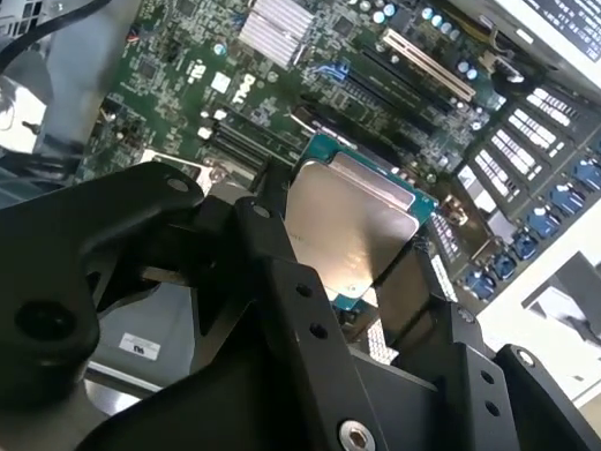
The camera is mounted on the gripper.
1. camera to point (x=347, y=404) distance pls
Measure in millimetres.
66 mm
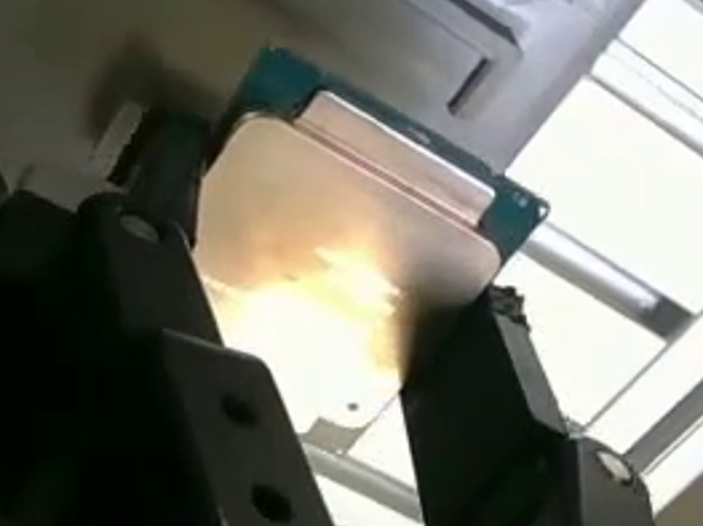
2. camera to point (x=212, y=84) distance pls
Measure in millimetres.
207 mm
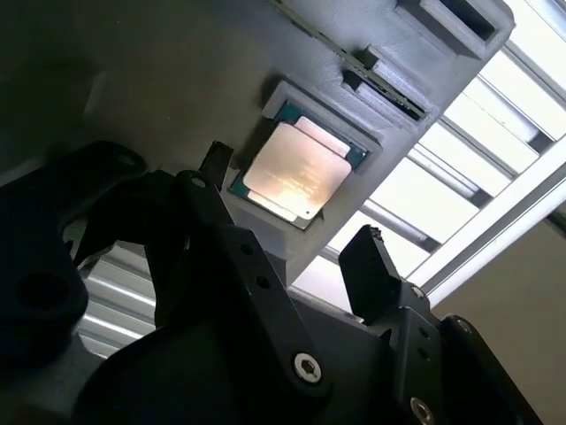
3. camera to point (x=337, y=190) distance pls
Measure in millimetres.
185 mm
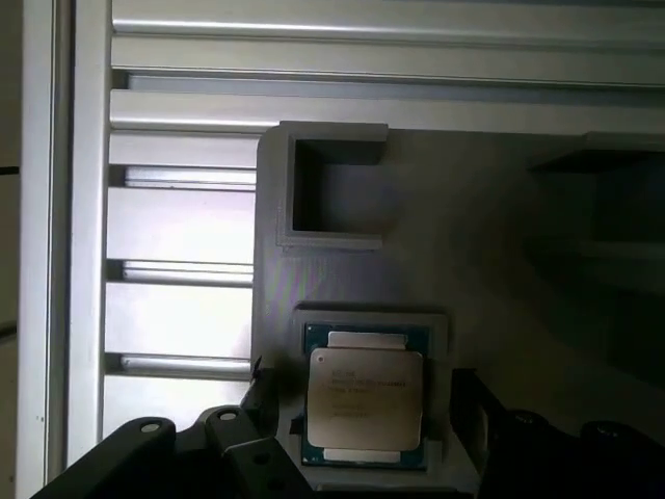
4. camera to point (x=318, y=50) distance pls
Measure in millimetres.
167 mm
